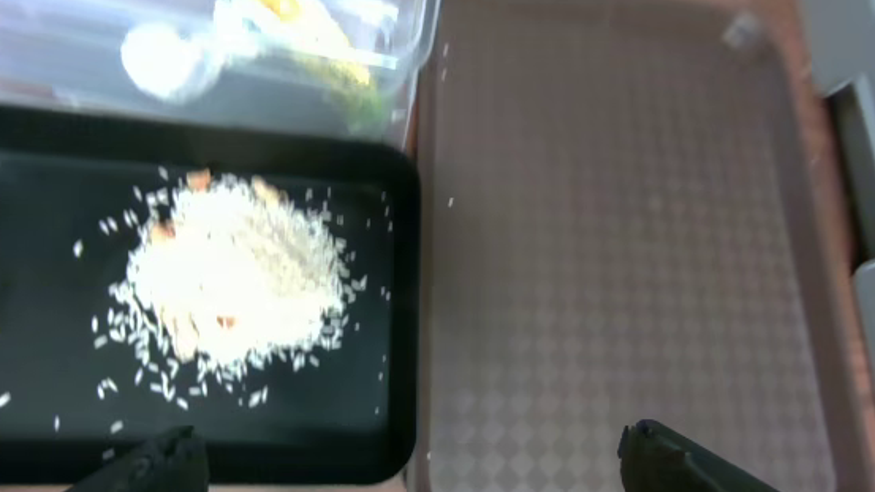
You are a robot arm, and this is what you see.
### Please tell me the depth of the black tray near (18,173) as seen from the camera.
roughly 29.5 cm

### which way to nudge the arm for the black tray near (18,173), left or right
left

